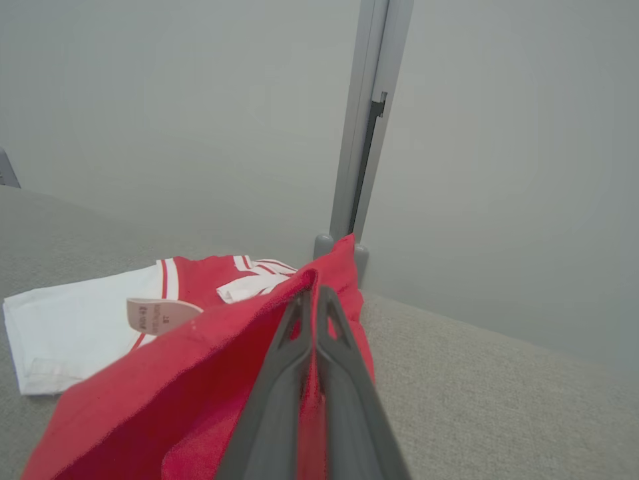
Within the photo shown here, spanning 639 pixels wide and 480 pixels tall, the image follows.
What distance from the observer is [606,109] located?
41.9 cm

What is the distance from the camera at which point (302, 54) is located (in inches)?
20.30

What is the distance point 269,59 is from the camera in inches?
21.02

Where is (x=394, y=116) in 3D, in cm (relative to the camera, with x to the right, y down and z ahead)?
(11.1, -18.3, 51.0)

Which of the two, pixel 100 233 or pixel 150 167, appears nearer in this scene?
pixel 100 233

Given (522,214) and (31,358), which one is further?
(522,214)

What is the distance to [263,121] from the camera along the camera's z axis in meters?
0.584

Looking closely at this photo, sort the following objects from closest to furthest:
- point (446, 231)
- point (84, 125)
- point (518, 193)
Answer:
point (518, 193) < point (446, 231) < point (84, 125)

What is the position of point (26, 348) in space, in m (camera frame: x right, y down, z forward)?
(-0.200, 0.073, 0.206)

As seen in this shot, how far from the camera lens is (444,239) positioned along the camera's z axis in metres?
0.571

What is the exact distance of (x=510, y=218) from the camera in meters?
0.519

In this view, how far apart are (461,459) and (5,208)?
541mm

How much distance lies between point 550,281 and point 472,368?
1.236ft

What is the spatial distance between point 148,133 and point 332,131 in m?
0.397

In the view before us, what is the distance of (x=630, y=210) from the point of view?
45.7cm

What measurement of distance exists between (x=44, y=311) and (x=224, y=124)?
0.463 m

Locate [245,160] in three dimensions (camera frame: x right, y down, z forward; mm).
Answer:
(-142, -150, 632)

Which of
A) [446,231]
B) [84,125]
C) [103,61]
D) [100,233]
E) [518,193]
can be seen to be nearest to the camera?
[100,233]

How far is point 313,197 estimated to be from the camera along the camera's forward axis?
62.2cm

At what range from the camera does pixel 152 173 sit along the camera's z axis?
0.728 m

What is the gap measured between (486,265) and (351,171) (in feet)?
0.925

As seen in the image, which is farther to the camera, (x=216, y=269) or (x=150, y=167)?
(x=150, y=167)

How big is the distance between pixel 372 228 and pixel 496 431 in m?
0.424
